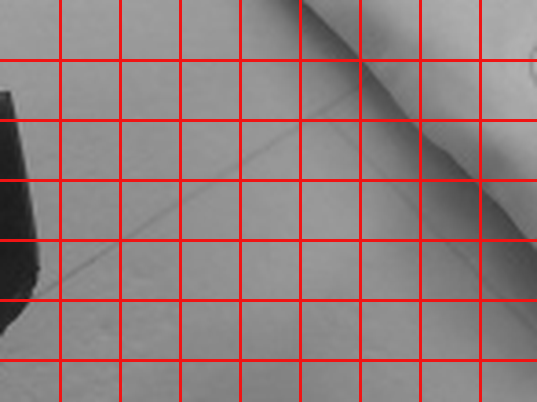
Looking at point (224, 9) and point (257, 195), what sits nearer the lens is point (257, 195).
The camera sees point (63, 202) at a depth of 17 cm.
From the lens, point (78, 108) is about 18 cm away.
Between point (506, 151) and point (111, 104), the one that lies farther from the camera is point (111, 104).
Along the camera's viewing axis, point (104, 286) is 16 cm out.
